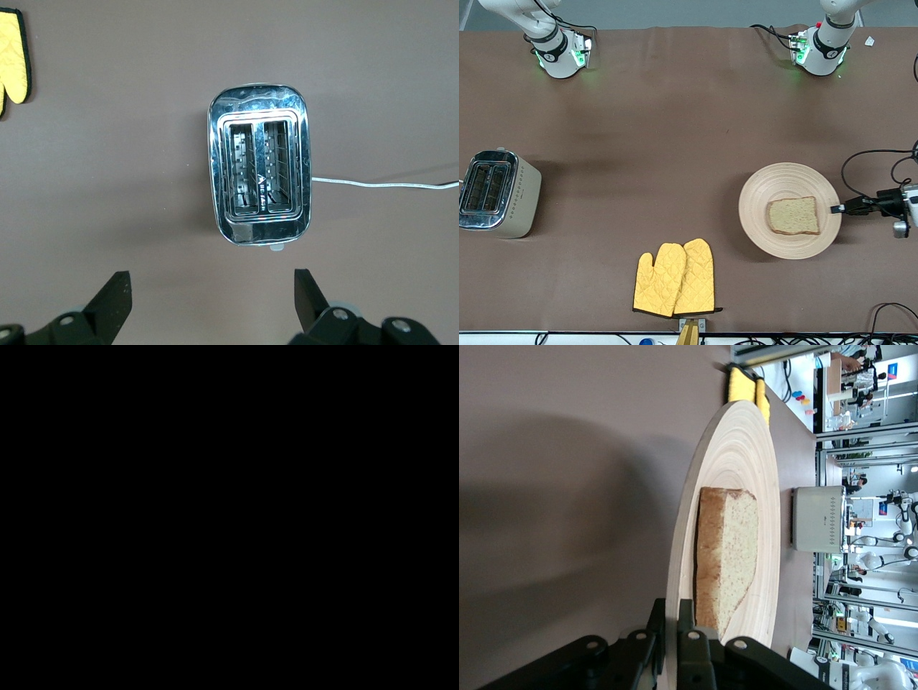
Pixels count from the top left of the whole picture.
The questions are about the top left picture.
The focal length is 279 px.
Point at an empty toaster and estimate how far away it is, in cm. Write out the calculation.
Pixel: (261, 172)
Opposite edges: (254, 84), (265, 244)
Apparent size = √((265 − 254)² + (244 − 84)²) = 160 px
Physical size ≈ 24.6 cm
Distance = focal length × physical size ÷ apparent size = 279 × 24.6 ÷ 160 = 42.9 cm
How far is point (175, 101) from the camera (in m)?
0.586
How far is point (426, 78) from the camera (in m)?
0.580
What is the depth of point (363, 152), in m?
0.599
